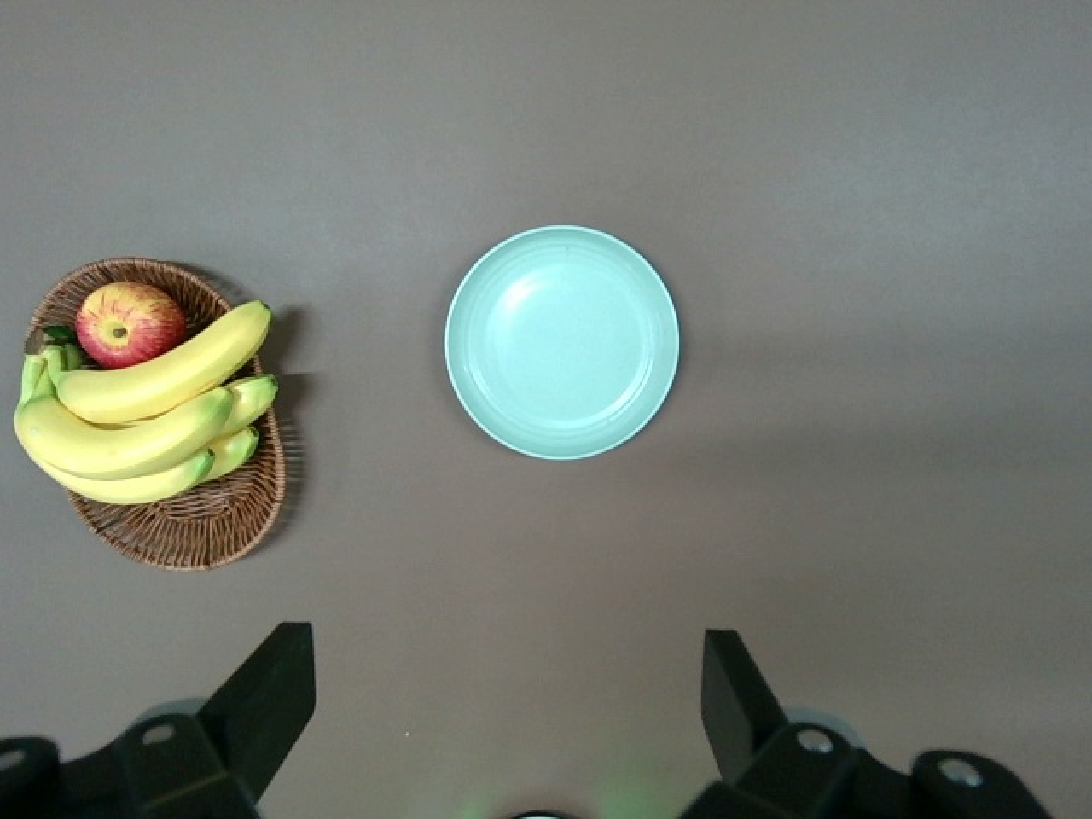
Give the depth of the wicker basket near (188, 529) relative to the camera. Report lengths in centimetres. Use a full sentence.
The camera is separated from the wicker basket near (188, 529) by 61.2 centimeters.
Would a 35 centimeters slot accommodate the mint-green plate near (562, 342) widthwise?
yes
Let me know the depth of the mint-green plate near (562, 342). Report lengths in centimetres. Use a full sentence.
As far as I can tell, the mint-green plate near (562, 342) is 57.9 centimeters from the camera.
